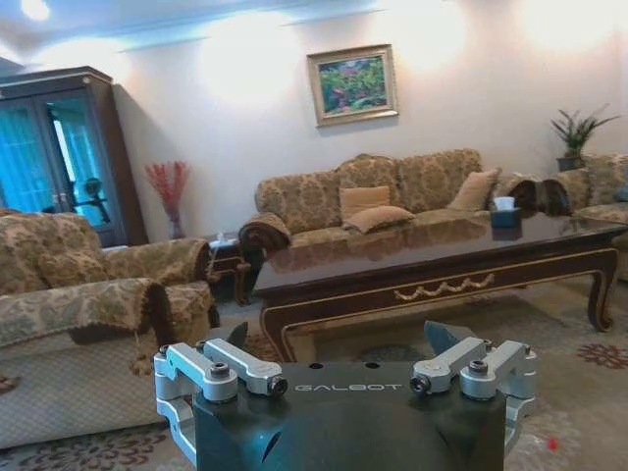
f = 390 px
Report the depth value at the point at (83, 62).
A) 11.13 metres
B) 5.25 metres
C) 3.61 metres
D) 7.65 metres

C)

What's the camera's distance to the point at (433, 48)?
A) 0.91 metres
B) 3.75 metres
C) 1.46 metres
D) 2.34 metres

B)

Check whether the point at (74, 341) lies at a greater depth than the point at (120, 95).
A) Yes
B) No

B)

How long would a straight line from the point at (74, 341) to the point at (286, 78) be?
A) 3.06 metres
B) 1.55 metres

A)

